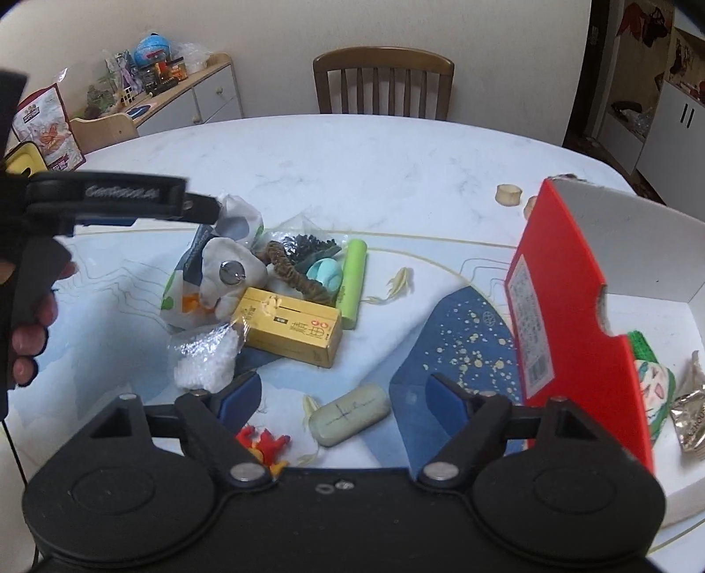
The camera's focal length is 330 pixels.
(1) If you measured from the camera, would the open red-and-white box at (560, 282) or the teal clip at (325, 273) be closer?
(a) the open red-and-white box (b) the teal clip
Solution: a
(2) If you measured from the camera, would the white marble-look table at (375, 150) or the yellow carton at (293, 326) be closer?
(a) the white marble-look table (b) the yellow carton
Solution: b
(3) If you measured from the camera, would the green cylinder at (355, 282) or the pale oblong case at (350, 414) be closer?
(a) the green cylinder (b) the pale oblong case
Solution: b
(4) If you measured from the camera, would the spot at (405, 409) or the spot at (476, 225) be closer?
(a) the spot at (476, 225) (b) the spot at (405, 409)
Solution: b
